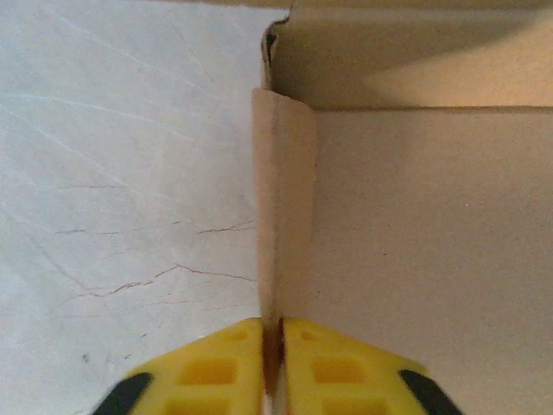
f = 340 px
Q: Report the depth value at the spot at (349, 99). Answer in a sentence.
A: The spot at (349, 99) has a depth from the camera of 124 mm.
Q: Report the depth value at the spot at (102, 199). Answer in a sentence.
A: The spot at (102, 199) has a depth from the camera of 127 mm.
Q: Report the depth value at the spot at (545, 220). Answer in a sentence.
A: The spot at (545, 220) has a depth from the camera of 138 mm.
Q: Report the depth value at the spot at (132, 317). Answer in a sentence.
A: The spot at (132, 317) has a depth from the camera of 137 mm.
Q: Report the depth value at the spot at (343, 83). Answer in a sentence.
A: The spot at (343, 83) has a depth from the camera of 119 mm.
Q: Report the depth value at the spot at (322, 98). Answer in a sentence.
A: The spot at (322, 98) has a depth from the camera of 123 mm.
Q: If I'm looking through this camera, how far away is the spot at (104, 320)? Answer in a sentence.
A: The distance from the camera to the spot at (104, 320) is 136 mm.
Q: Compute the norm of the vector from the spot at (349, 99) to the spot at (104, 320). Answer in a sentence.
A: The spot at (349, 99) and the spot at (104, 320) sit about 129 mm from each other.
